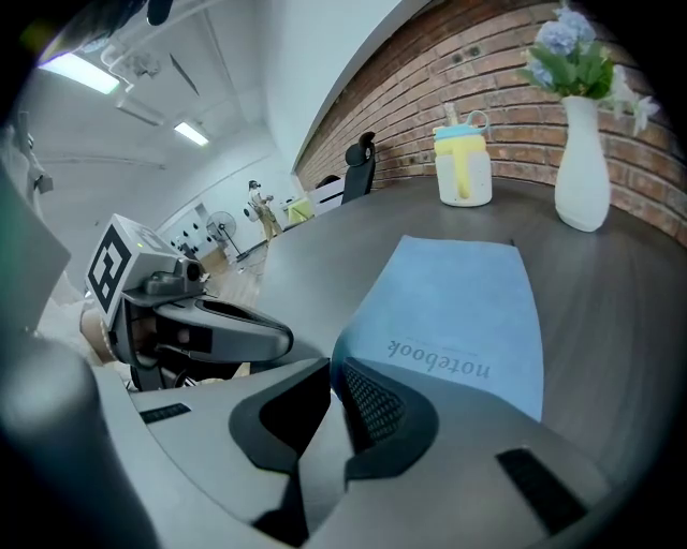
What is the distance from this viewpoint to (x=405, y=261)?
7.94 inches

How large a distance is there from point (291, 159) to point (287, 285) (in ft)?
11.017

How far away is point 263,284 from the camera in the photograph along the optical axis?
0.322 metres

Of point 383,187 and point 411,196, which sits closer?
point 411,196

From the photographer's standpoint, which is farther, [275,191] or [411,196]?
[275,191]

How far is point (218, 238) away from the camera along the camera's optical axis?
3.711m

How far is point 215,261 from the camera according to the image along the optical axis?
156.42 inches

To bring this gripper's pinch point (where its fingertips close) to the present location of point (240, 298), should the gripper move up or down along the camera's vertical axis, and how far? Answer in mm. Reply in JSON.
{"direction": "down", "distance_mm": 235}

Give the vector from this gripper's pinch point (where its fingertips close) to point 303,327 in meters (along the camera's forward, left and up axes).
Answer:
(0.075, 0.036, -0.004)

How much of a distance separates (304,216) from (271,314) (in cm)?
178.6

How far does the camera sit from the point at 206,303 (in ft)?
0.406

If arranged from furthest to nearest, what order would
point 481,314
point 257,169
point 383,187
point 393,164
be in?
point 257,169, point 383,187, point 393,164, point 481,314

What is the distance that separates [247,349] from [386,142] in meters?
1.129

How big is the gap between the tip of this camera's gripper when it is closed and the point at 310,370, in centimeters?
2.0

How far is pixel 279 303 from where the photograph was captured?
0.240m

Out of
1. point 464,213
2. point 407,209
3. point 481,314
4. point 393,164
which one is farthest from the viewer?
point 393,164

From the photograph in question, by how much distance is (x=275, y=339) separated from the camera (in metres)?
0.113

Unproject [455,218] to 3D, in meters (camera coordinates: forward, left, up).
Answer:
(0.253, -0.214, 0.112)

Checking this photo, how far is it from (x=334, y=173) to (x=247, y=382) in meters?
2.052

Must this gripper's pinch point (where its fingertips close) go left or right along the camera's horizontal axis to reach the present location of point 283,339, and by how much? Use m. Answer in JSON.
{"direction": "left", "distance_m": 0.036}

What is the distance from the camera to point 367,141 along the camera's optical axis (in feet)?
2.341

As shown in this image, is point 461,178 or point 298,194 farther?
point 298,194

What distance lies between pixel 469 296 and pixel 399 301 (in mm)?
65

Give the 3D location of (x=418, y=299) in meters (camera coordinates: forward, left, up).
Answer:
(0.144, -0.074, -0.020)

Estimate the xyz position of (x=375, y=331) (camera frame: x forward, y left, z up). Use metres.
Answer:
(0.135, -0.030, -0.047)

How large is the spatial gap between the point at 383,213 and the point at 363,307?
320 millimetres

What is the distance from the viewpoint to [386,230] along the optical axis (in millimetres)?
311
